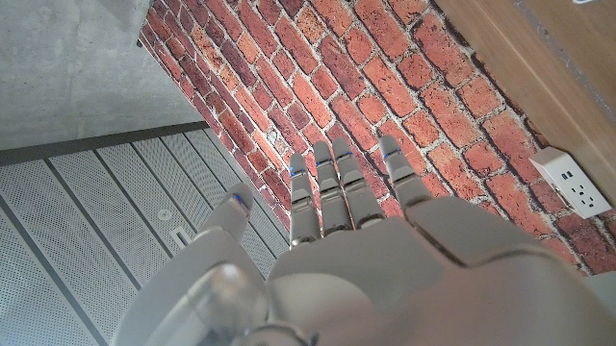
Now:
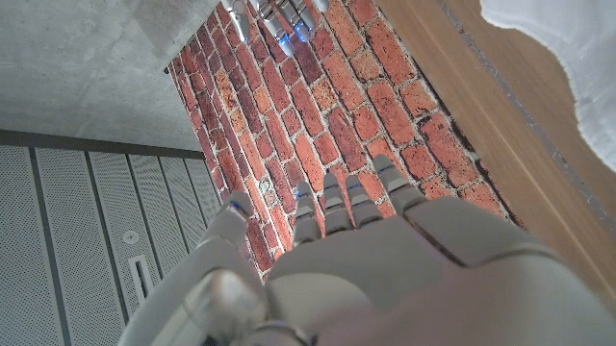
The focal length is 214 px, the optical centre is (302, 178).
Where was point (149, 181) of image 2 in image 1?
[162, 162]
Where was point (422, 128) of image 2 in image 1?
[415, 35]
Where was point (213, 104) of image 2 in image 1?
[199, 67]
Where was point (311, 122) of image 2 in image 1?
[304, 59]
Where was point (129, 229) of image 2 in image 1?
[160, 208]
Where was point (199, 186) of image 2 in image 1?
[209, 156]
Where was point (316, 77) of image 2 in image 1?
[298, 7]
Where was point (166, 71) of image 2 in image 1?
[139, 44]
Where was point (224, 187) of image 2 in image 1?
[235, 148]
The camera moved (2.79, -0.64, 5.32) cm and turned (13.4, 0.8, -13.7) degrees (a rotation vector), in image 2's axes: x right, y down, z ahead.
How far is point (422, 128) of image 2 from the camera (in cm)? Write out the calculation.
Same point in image 1: (415, 35)
Lens distortion: small, but non-square pixels can throw off triangulation
Depth ~ 55.8 cm
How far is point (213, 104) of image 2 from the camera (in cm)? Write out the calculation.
Same point in image 1: (199, 67)
Lens distortion: small, but non-square pixels can throw off triangulation
Depth ~ 91.2 cm
